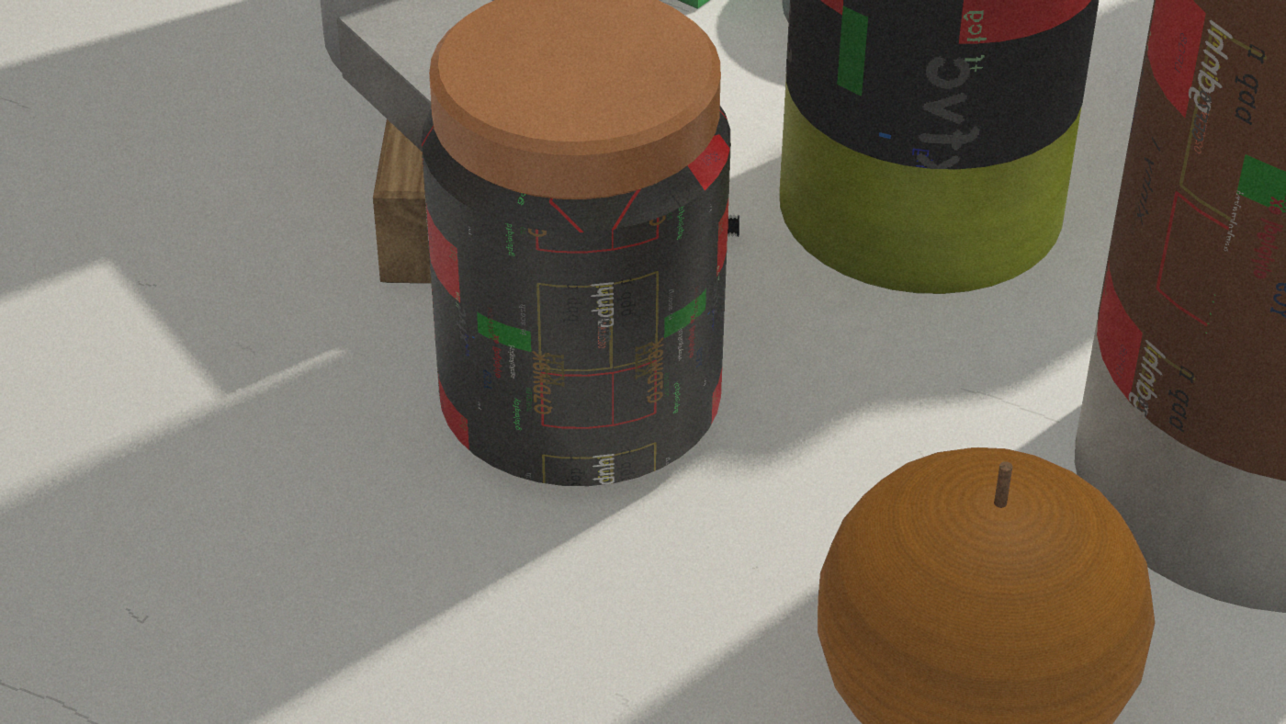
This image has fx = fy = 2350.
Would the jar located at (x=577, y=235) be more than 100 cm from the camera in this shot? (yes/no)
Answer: no
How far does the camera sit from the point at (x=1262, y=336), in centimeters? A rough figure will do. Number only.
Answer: 47
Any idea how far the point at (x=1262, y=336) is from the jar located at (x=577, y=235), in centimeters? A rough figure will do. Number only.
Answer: 14
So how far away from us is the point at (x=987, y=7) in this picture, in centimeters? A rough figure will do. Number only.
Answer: 54
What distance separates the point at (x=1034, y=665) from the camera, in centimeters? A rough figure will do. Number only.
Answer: 45
